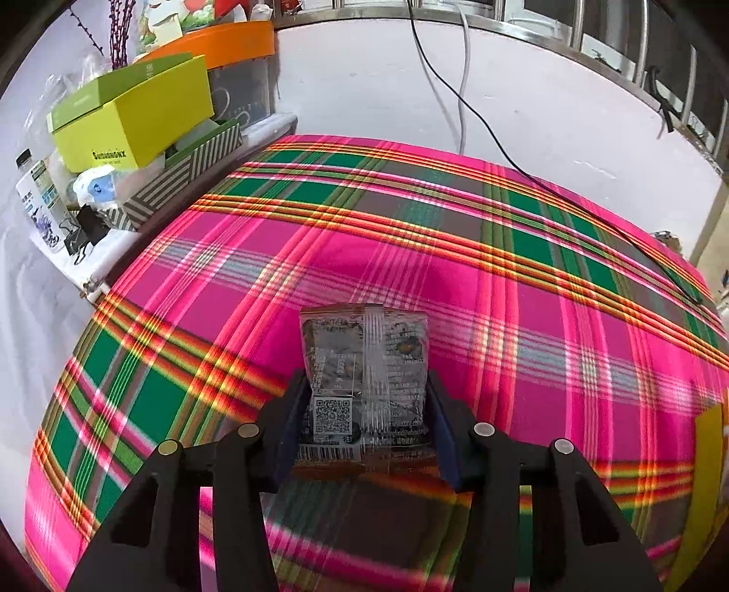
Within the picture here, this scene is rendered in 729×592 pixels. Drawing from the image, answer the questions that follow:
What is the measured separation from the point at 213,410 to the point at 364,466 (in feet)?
0.262

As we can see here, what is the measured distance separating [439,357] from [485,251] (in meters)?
0.098

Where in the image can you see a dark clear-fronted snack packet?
[365,355]

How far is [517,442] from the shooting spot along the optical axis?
7.2 centimetres

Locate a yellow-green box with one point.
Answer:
(132, 119)

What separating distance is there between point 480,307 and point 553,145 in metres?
0.433

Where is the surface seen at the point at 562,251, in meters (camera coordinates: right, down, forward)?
(0.172, -0.047, 0.194)

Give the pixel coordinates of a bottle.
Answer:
(37, 201)

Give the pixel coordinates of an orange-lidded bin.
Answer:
[237,50]

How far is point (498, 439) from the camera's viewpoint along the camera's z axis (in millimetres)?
69

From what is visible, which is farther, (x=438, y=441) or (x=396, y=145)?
(x=396, y=145)

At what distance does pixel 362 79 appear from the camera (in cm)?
38.2

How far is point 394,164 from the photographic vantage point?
0.271 m

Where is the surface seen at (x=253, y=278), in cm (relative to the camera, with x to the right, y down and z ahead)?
(-7.0, -1.8, 17.0)

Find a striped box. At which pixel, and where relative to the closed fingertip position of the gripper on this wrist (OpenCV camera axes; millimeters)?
[182, 169], offset (-218, -201, 129)

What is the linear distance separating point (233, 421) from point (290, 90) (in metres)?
0.586

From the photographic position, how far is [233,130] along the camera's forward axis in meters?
0.317

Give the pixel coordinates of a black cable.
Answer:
[570,201]

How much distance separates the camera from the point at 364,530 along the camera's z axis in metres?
0.088

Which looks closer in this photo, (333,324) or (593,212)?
(333,324)

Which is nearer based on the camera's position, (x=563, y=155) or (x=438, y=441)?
(x=438, y=441)

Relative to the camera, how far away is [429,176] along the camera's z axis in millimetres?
255

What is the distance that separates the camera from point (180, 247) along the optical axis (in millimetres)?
193
